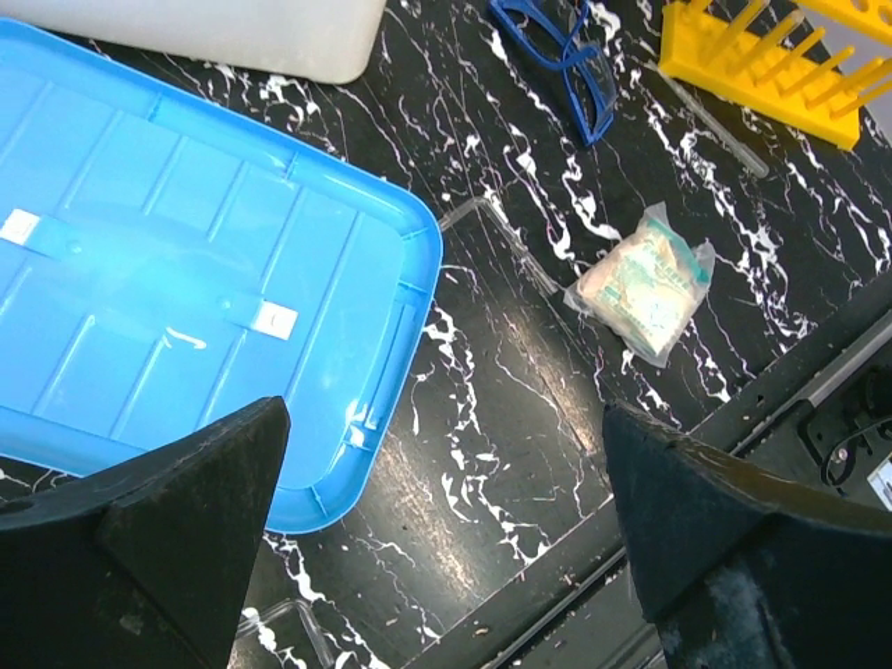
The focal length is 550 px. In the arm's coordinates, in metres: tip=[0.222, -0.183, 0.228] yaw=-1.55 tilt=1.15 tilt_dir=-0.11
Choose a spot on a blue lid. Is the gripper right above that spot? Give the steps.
Blue lid: at (200, 265)
Going straight down, the gripper lands at: (347, 452)
Gap right in the picture ≈ -0.099 m
Gap up in the picture ≈ 0.113 m
Picture right, in the arm's axes = (cos(yaw), sin(yaw)) = (cos(-1.55), sin(-1.55)) = (0.021, -1.000)
Picture up, in the arm's axes = (-sin(yaw), cos(yaw)) = (1.000, 0.021)
Move = gap right * picture right + gap up * picture up = -0.099 * (0.021, -1.000) + 0.113 * (1.000, 0.021) = (0.111, 0.101) m
Goal = tip + move = (0.222, -0.183) + (0.111, 0.101) = (0.333, -0.082) m
Length of the move = sqrt(0.111^2 + 0.101^2) = 0.150 m
Lined up (within 0.02 m)? 0.150 >= 0.02, so no
